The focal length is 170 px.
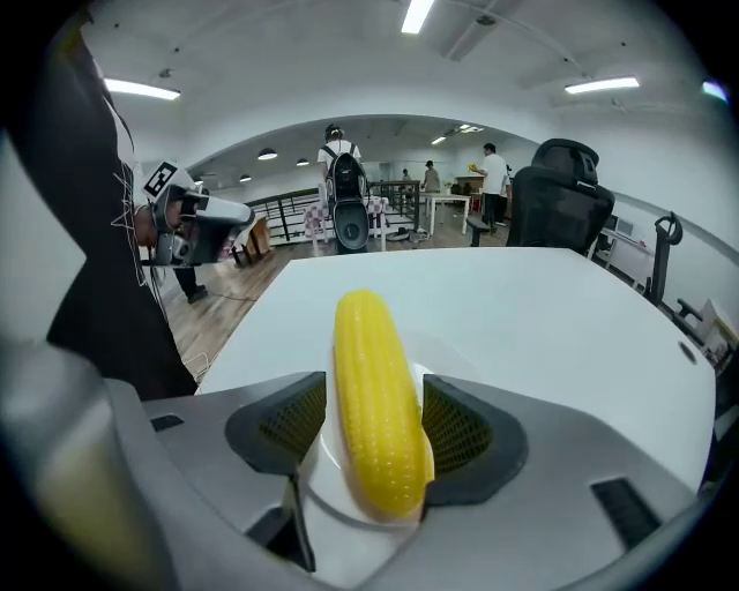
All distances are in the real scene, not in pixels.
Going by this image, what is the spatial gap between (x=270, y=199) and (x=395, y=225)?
99.35 inches

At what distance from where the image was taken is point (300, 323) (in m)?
0.220

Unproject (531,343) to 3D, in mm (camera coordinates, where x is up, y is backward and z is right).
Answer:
(-63, -159, 188)

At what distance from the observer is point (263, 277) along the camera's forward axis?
216.4cm

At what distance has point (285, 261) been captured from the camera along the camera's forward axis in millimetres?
2579

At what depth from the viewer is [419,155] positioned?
517.3cm

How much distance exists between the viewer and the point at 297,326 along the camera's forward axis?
8.48 inches

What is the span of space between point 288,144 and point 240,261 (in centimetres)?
413.8

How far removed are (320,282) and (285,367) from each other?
0.180 m

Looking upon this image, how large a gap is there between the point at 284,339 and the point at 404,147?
7.065 m

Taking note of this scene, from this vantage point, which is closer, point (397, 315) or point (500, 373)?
point (500, 373)

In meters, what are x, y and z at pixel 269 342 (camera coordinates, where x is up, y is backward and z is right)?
(-0.064, -0.191, -0.125)

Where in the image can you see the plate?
[334, 503]

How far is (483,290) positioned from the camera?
0.260 m

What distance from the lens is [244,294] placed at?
6.019 feet

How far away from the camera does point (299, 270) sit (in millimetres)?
365

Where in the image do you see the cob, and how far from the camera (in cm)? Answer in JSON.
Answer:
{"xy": [372, 405], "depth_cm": 8.8}

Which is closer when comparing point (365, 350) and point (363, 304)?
point (365, 350)

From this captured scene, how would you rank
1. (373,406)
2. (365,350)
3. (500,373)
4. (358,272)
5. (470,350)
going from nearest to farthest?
(373,406) → (365,350) → (500,373) → (470,350) → (358,272)
